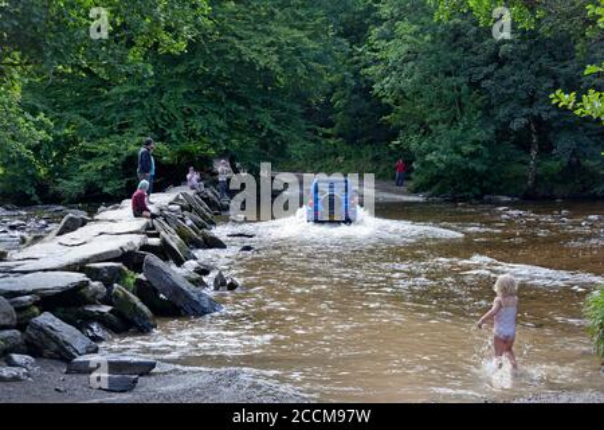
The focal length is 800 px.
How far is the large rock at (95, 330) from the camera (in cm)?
1078.1
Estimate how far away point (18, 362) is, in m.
8.90
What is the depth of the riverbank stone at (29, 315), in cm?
991.4
